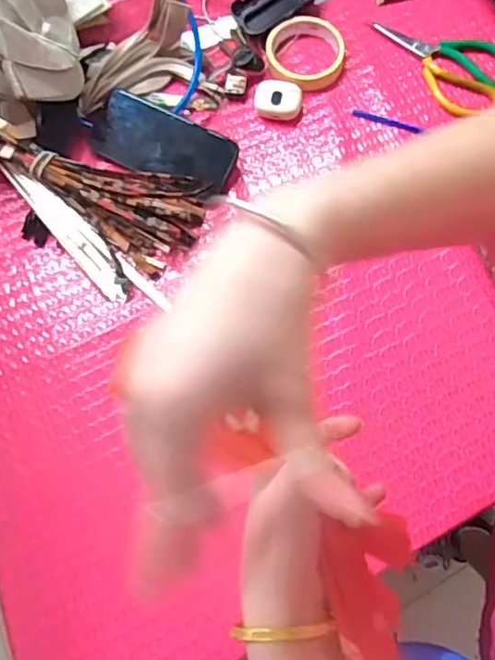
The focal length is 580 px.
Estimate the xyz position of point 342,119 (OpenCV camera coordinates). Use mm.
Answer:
(113, -248, 655)

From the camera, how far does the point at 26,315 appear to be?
63.4 centimetres

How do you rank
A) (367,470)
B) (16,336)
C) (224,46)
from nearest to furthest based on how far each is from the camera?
(367,470) < (16,336) < (224,46)

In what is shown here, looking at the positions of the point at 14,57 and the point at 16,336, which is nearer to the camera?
the point at 14,57

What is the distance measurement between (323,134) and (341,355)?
26.3cm

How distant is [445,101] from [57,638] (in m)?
0.67

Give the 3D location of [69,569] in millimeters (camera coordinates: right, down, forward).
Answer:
(-157, 215, 563)

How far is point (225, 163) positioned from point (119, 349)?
0.23m

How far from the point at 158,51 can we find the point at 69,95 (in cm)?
12.3

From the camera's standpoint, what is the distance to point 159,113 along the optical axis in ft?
2.11

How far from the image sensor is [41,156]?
0.61 metres

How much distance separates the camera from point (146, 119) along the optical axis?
643 millimetres

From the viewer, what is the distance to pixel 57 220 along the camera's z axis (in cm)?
63.6

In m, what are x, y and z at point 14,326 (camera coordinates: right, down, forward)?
(-0.234, -0.006, 0.631)

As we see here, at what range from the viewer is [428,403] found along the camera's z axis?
1.819 feet

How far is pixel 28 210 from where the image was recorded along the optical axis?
2.150ft

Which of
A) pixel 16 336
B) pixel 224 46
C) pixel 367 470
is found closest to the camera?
pixel 367 470

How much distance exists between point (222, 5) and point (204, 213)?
0.924 feet

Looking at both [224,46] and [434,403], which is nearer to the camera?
[434,403]

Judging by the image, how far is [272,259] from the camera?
0.20 metres

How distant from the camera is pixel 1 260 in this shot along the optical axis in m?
0.65

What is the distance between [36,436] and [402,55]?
58.7cm
